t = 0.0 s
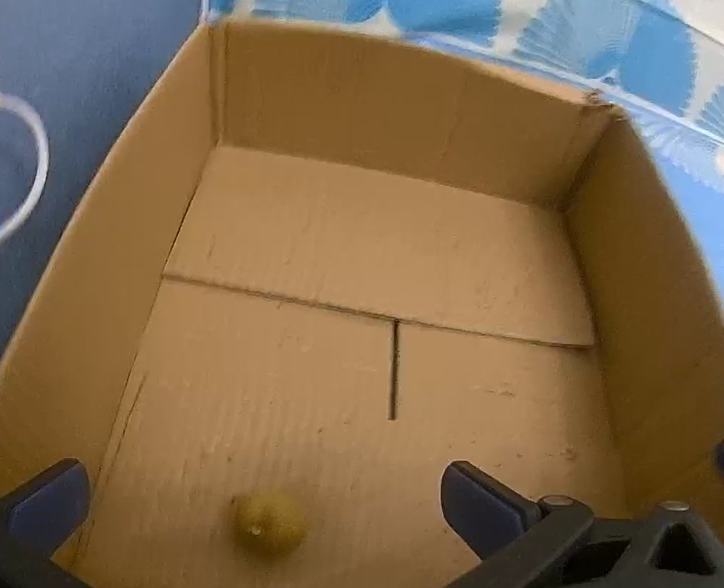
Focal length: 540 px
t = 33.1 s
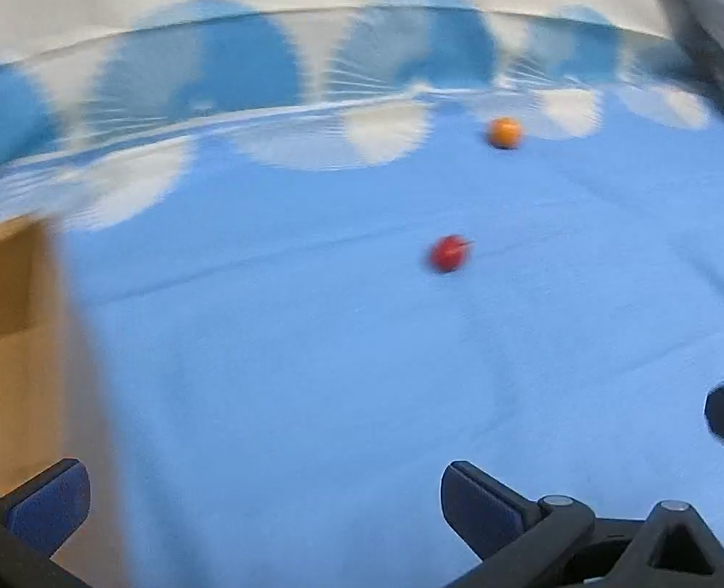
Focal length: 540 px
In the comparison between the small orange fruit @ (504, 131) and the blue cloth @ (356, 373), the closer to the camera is the blue cloth.
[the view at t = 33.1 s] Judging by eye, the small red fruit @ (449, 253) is 18.9 inches from the camera.
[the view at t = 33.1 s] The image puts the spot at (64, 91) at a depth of 20.4 inches.
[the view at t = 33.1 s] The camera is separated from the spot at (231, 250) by 19.2 inches.
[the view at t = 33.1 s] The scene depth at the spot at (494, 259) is 19.8 inches.
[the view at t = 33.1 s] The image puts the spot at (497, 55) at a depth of 28.8 inches.
